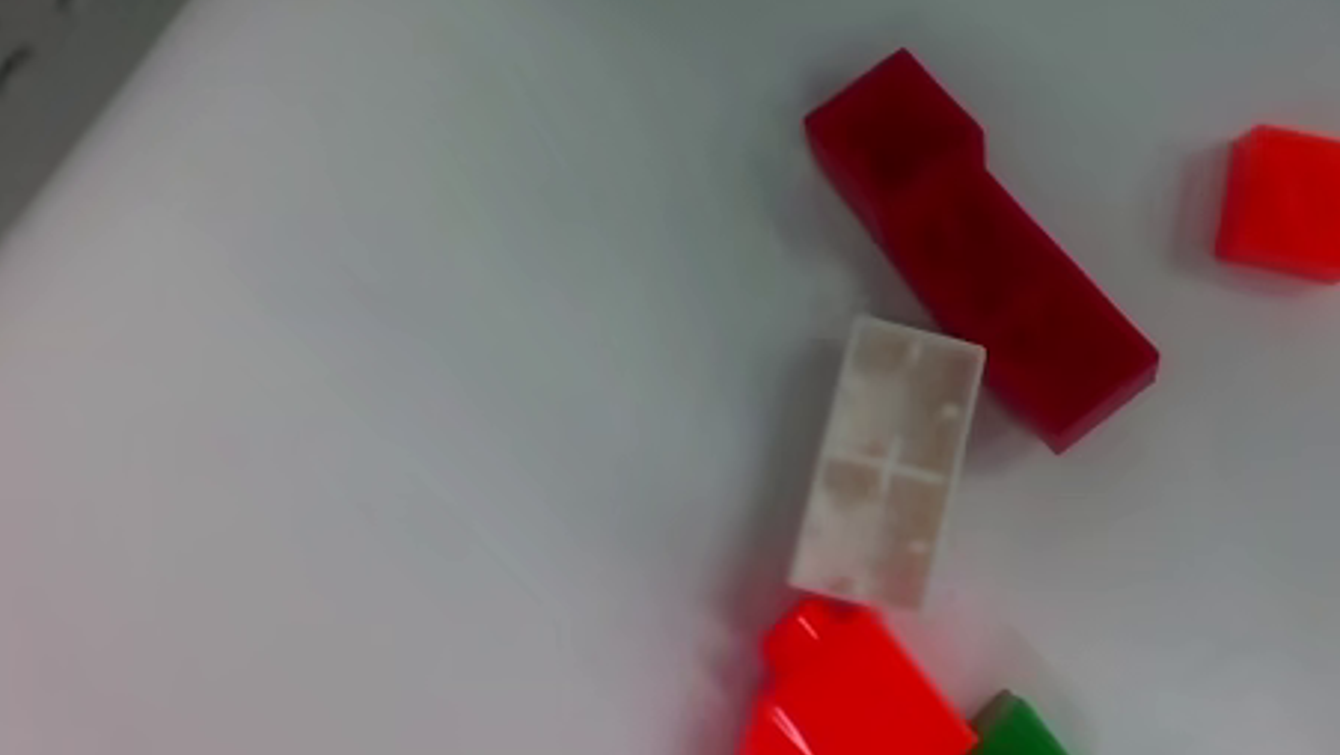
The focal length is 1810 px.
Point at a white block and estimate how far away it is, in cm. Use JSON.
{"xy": [892, 459], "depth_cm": 20.6}
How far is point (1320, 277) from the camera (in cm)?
22.1
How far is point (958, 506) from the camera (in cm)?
21.6
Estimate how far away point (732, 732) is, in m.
0.210
